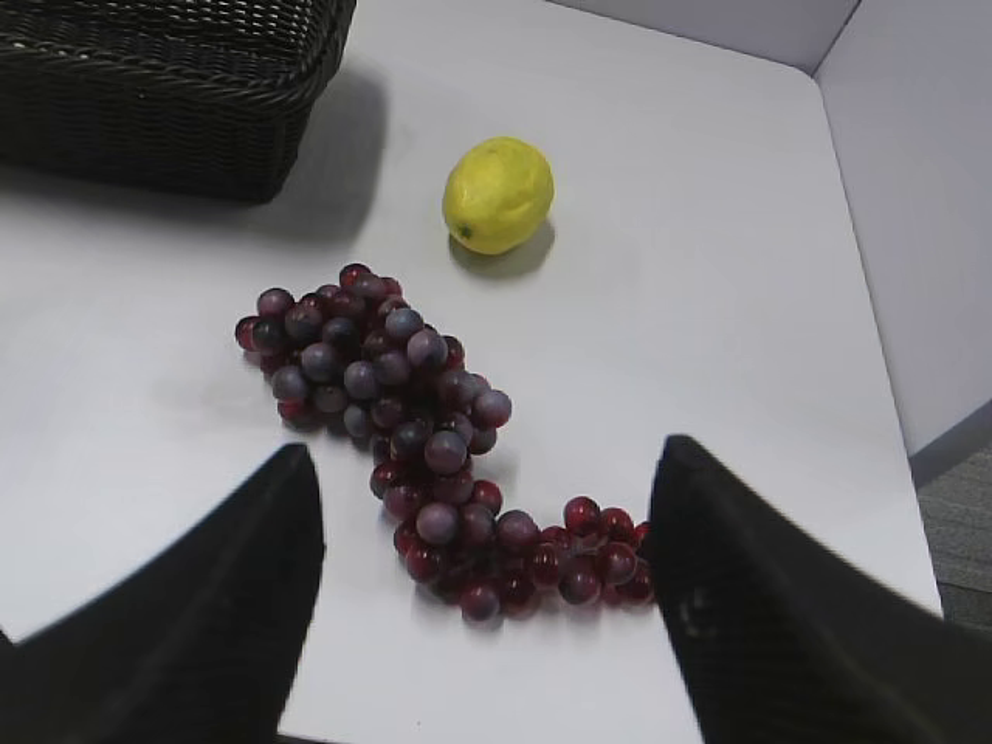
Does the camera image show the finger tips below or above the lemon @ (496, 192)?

Below.

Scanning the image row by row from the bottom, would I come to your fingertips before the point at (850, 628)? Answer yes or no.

No.

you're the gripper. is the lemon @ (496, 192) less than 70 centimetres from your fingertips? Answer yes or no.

Yes.

